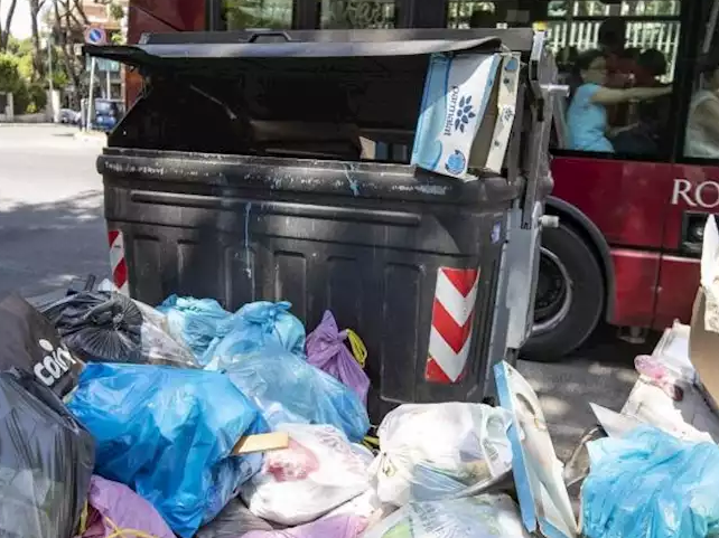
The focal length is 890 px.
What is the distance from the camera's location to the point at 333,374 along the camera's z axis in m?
3.28

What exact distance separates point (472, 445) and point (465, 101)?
133 centimetres

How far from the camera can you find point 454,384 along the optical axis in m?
3.33

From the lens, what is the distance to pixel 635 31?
16.2 ft

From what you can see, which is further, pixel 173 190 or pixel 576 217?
pixel 576 217

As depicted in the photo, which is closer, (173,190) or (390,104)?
(173,190)

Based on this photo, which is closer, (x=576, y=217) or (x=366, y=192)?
(x=366, y=192)

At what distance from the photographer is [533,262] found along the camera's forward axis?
151 inches

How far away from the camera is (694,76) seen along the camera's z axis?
189 inches

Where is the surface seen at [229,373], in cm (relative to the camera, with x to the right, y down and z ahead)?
(-44, 35, 301)

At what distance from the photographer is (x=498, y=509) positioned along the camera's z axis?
209 centimetres

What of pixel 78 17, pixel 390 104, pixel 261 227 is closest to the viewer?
pixel 261 227

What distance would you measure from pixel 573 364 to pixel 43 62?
39425mm

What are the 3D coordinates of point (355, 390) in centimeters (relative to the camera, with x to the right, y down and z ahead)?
(-1, 46, 330)

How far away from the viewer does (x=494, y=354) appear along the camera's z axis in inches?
141

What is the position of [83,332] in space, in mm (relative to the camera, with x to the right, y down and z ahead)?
(-886, 209, 2889)

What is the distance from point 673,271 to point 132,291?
2932mm

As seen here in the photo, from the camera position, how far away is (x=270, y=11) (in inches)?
240

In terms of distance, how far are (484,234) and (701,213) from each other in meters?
2.18

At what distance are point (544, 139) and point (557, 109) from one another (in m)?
0.33

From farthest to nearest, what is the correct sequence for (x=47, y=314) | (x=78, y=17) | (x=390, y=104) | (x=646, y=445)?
(x=78, y=17)
(x=390, y=104)
(x=47, y=314)
(x=646, y=445)

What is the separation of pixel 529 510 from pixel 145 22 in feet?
18.2

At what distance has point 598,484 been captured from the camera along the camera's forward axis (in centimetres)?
215
